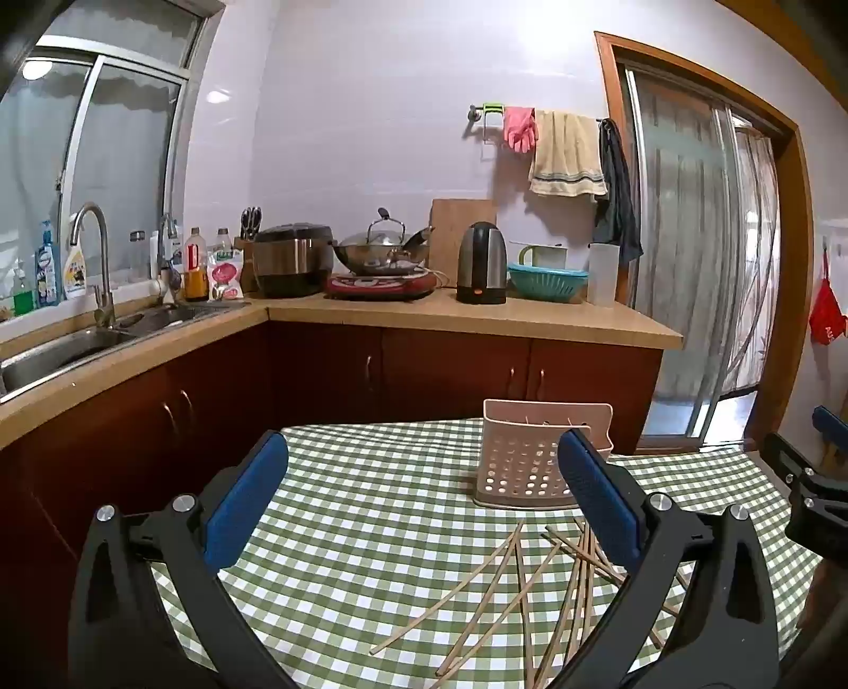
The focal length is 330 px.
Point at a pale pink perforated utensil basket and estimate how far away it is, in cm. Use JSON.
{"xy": [519, 475], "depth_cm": 39.3}
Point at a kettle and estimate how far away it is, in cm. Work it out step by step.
Position in the image: (481, 271)
Edges: (458, 262), (506, 262)
Size in the image = 506 - 458 = 48 px
Physical size ~ 13.8 cm
Depth = focal length * physical size / size in the image = 330 * 13.8 / 48 = 94.9 cm
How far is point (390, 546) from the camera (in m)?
0.347
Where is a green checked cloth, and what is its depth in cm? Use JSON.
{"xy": [372, 524], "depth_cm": 38.1}
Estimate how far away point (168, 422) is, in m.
0.517
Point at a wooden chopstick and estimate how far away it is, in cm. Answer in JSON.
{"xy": [517, 534], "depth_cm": 35.4}
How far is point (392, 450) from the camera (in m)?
0.548
